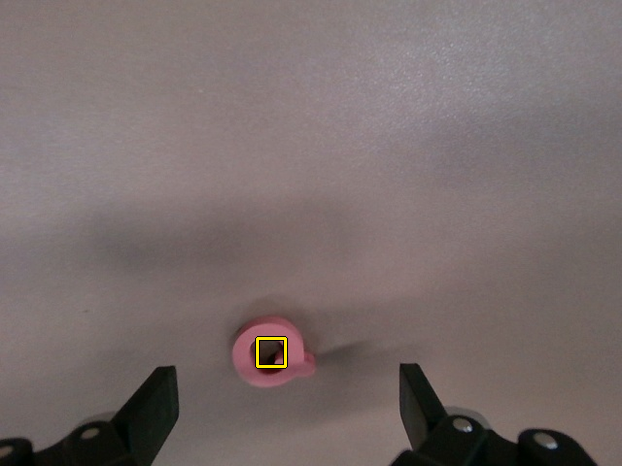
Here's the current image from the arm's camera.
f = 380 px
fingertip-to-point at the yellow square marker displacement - left: 9 mm, up: 2 mm, forward: 15 mm
